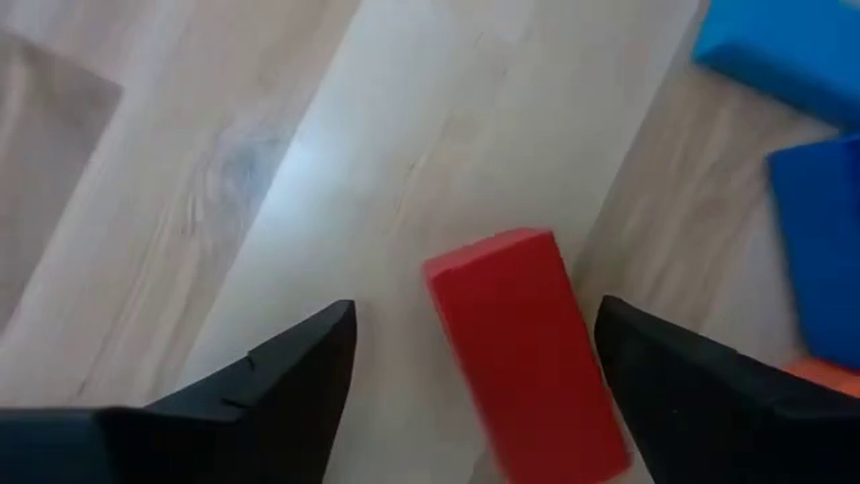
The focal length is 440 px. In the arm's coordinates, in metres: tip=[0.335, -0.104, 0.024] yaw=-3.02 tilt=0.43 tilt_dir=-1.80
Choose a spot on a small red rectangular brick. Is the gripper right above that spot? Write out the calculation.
Small red rectangular brick: at (527, 352)
Going straight down, the gripper lands at: (474, 322)
Offset right in the image ≈ 0.009 m
Offset up in the image ≈ -0.006 m
Image right, in the arm's axes = (cos(yaw), sin(yaw)) = (cos(-3.02), sin(-3.02)) = (-0.993, -0.121)
Image up, in the arm's axes = (-sin(yaw), cos(yaw)) = (0.121, -0.993)
Move = offset right × image right + offset up × image up = 0.009 × (-0.993, -0.121) + (-0.006) × (0.121, -0.993) = (-0.010, 0.005) m
New position = tip + move = (0.335, -0.104) + (-0.010, 0.005) = (0.325, -0.099) m
Distance to move = √((-0.010)² + 0.005²) = 0.011 m
Lined up (within 0.02 m)? 0.011 < 0.02, so yes
